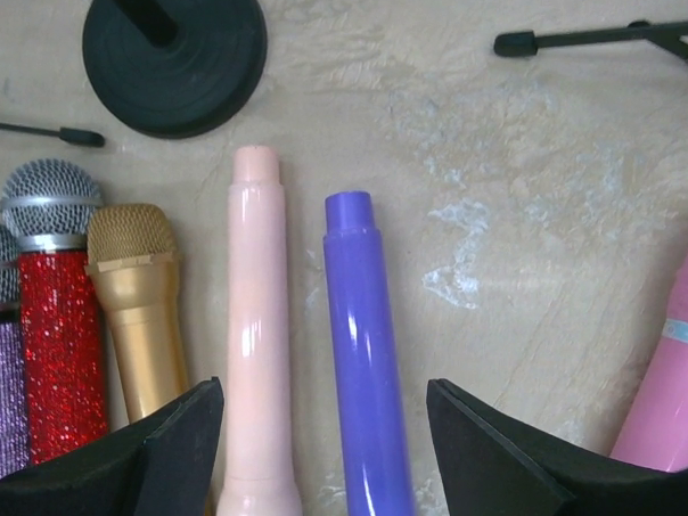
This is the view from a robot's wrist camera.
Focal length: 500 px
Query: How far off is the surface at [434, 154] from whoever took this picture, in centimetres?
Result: 27.9 cm
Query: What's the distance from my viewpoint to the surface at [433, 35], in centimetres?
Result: 28.2 cm
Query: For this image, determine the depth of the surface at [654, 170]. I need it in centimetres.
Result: 26.7 cm
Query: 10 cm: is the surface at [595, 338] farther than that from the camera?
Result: yes
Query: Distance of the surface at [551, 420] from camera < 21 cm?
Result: no
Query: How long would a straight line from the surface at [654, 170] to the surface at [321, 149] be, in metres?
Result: 0.181 m
